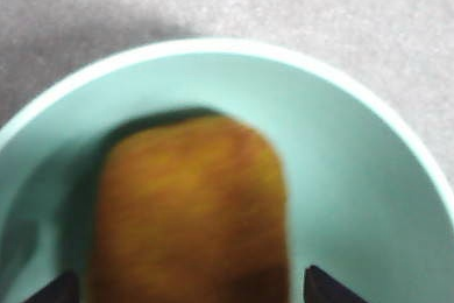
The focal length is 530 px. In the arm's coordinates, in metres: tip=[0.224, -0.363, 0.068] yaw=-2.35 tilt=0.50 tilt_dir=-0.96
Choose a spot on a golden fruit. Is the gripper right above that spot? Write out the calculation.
Golden fruit: pixel (188, 225)
Going straight down, the gripper lands at: (198, 284)
Error right in the image ≈ -0.003 m
Error up in the image ≈ 0.013 m
Image right, in the arm's axes = (cos(yaw), sin(yaw)) = (cos(-2.35), sin(-2.35)) = (-0.703, -0.711)
Image up, in the arm's axes = (-sin(yaw), cos(yaw)) = (0.711, -0.703)
Move = error right * image right + error up * image up = -0.003 * (-0.703, -0.711) + 0.013 * (0.711, -0.703) = (0.011, -0.007) m
Goal = tip + move = (0.224, -0.363) + (0.011, -0.007) = (0.235, -0.370) m
Distance to move = sqrt(0.011^2 + (-0.007)^2) = 0.013 m
Lined up (within 0.02 m)? 0.013 < 0.02, so yes
